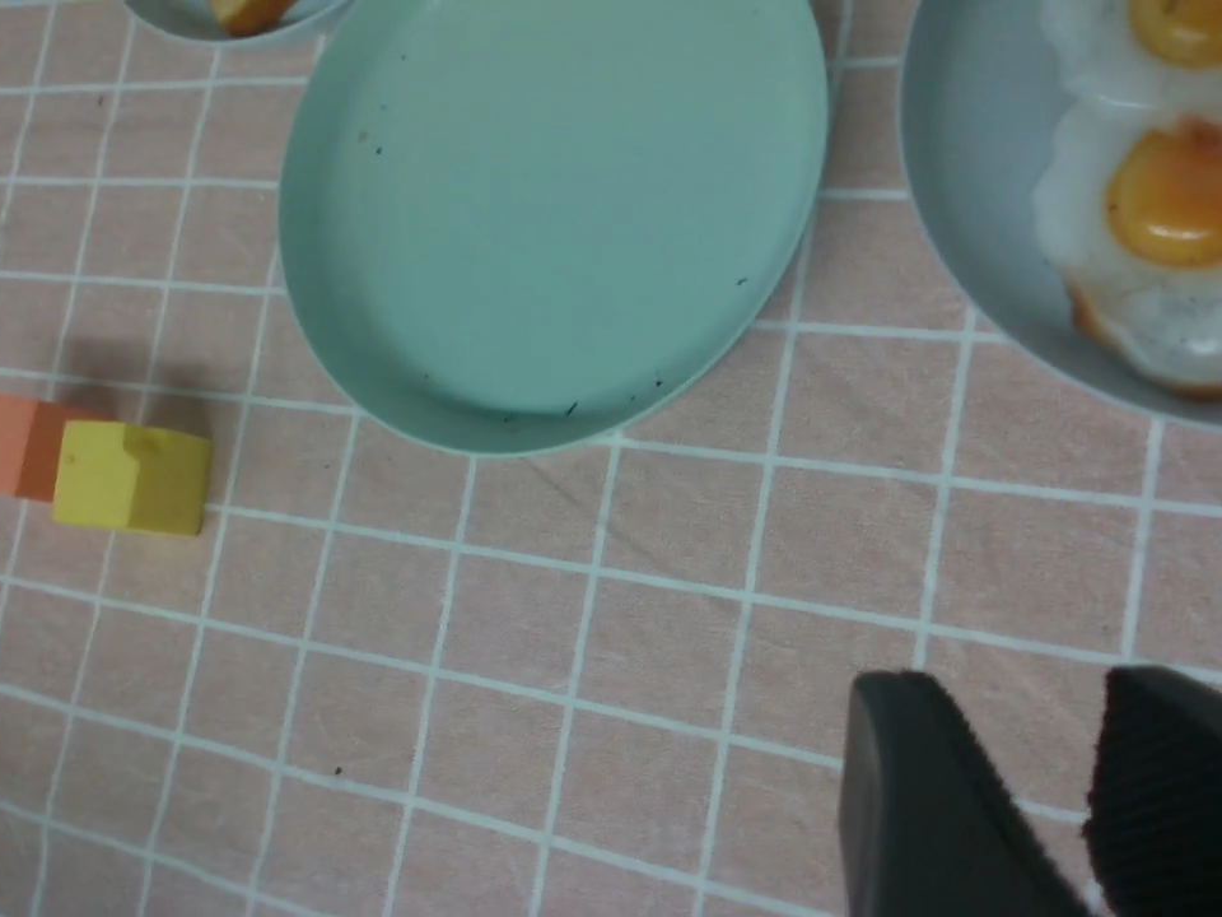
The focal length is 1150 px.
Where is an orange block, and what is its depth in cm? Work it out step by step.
Pixel: (7, 456)
Opposite edges: (19, 496), (38, 400)
Size in the image = √((38 − 19)² + (496 − 400)²) = 98 px
Actual size ≈ 3.4 cm
Depth = focal length × actual size ÷ size in the image = 1150 × 3.4 ÷ 98 = 39.9 cm
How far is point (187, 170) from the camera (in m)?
0.442
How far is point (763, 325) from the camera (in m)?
0.338
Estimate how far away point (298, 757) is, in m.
0.381
